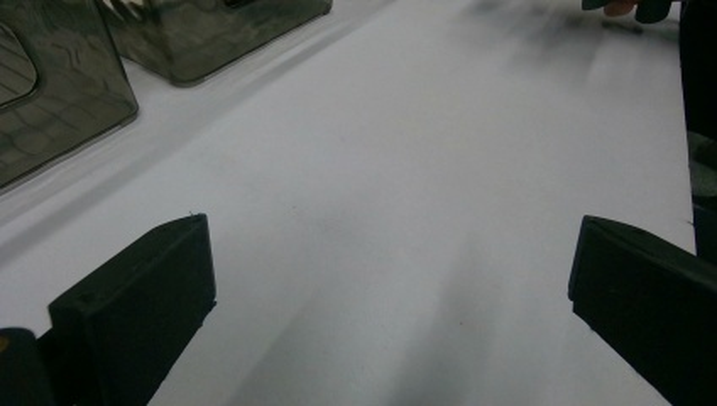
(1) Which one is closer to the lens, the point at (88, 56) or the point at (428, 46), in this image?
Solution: The point at (88, 56) is closest.
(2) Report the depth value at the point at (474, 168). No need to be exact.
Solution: About 19 centimetres from the camera.
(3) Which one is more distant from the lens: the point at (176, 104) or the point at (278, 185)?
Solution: The point at (176, 104) sits farther back.
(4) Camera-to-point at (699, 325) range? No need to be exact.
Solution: It's roughly 6 centimetres from the lens.
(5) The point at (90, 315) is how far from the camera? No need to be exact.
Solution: 5 centimetres or so.
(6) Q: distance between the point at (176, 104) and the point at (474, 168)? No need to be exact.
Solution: approx 16 centimetres
